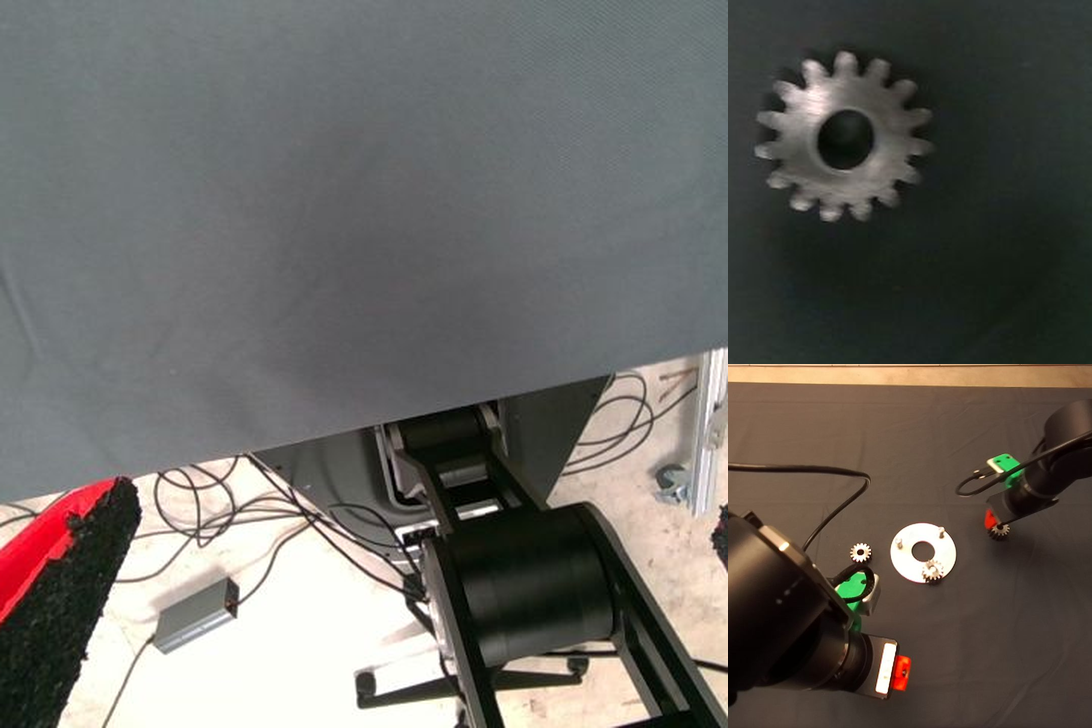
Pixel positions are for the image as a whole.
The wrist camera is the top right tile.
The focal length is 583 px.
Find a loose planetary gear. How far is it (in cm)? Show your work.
Location: (845, 139)
Endpoints: (789, 81), (897, 190)
Span in the image = √((897 − 789)² + (190 − 81)²) = 153 px
True span ≈ 4.4 cm
Depth = focal length × true span / span in the image = 583 × 4.4 / 153 = 16.8 cm
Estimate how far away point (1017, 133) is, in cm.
17.0
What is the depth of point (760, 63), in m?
0.16
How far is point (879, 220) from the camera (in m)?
0.17
